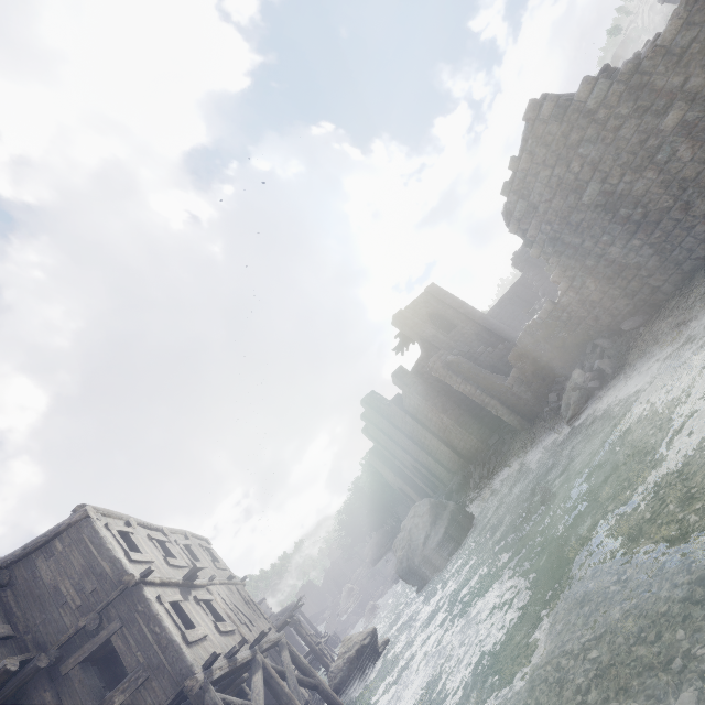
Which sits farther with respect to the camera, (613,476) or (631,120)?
(631,120)

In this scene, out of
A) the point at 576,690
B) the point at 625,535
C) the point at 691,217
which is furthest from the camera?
the point at 691,217

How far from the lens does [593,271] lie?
13602 millimetres

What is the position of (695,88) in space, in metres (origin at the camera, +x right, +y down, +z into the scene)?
(8.91, -6.85, 9.15)

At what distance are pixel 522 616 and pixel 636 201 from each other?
41.8 ft

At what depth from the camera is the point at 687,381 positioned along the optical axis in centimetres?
877

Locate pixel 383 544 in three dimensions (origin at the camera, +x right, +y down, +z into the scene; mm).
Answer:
(6112, 37422, 68625)

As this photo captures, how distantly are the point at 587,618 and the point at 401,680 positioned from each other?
1016 centimetres

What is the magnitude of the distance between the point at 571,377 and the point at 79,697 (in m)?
20.0

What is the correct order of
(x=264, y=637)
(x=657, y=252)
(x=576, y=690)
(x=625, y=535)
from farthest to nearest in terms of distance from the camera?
(x=264, y=637) → (x=657, y=252) → (x=625, y=535) → (x=576, y=690)

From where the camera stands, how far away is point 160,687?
7.82 metres

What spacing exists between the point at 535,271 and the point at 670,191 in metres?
19.9

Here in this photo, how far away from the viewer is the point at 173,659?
805cm

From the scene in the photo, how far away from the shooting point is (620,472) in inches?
365

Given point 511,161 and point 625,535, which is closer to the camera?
point 625,535

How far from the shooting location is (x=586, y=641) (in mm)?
5977

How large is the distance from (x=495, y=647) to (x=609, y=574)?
405cm

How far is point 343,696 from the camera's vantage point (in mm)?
17109

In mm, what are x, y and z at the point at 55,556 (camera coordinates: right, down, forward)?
(-7928, 5457, 9414)

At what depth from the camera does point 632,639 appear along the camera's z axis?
16.9 feet

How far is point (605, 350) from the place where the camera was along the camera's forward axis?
47.4 ft

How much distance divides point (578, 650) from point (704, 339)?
318 inches

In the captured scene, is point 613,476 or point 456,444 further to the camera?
point 456,444
